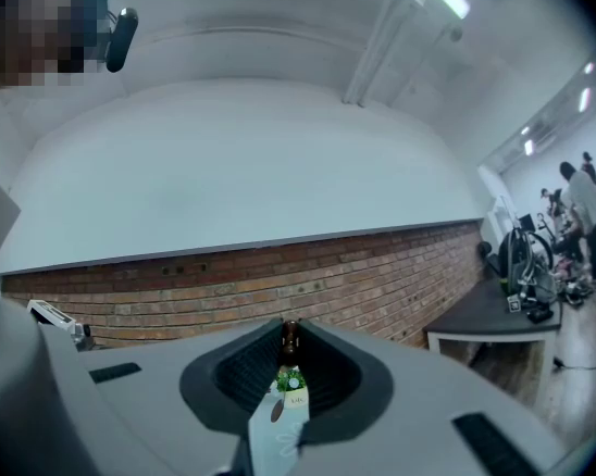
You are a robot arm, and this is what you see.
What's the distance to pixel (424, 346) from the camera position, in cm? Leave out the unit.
81.3
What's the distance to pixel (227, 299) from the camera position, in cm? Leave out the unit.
67.4
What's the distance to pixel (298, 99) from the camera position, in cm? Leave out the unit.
115.7
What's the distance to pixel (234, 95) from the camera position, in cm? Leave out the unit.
100.7
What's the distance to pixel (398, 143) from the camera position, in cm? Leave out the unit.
127.5
